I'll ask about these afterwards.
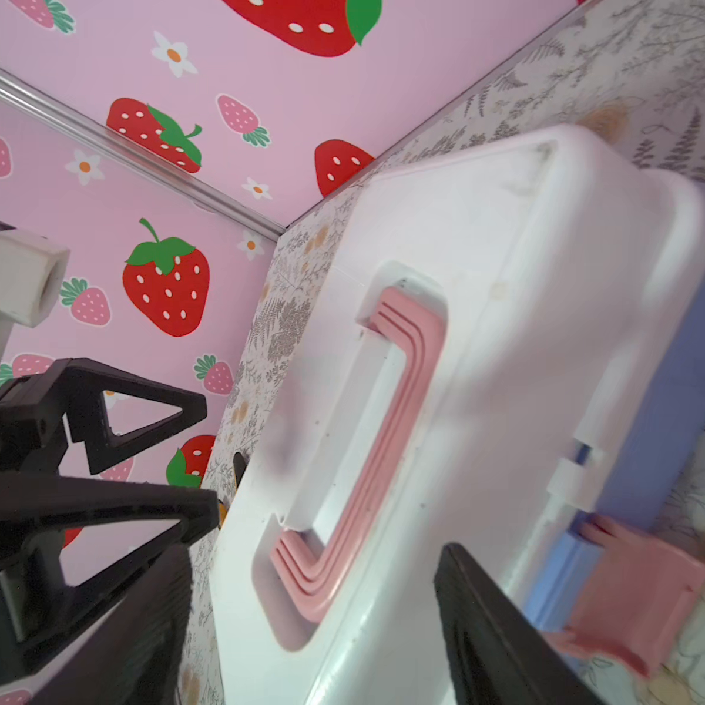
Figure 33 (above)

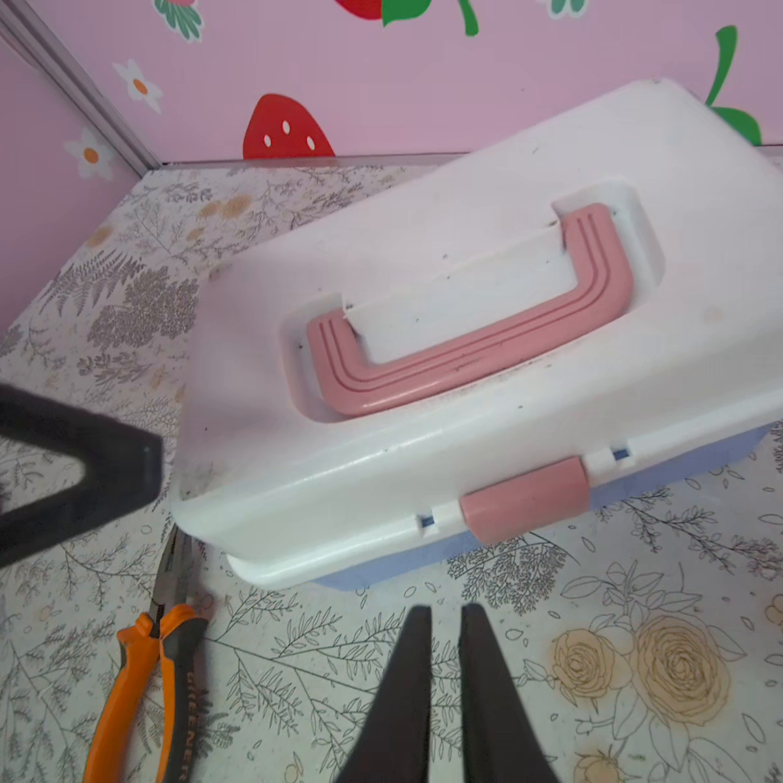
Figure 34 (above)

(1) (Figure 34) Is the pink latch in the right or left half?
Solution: right
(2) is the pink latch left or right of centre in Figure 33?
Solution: right
